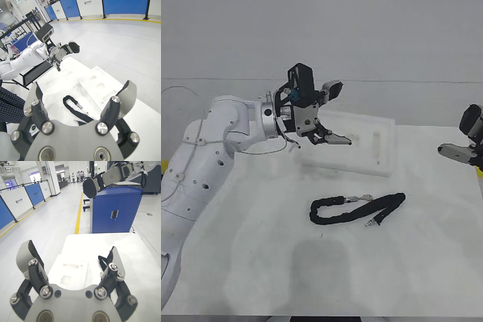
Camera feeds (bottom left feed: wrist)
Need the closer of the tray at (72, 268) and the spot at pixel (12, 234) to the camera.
tray at (72, 268)
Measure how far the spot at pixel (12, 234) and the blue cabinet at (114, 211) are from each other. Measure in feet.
8.8
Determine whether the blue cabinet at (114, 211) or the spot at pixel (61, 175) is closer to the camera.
blue cabinet at (114, 211)
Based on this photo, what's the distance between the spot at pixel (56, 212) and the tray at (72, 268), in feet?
9.6
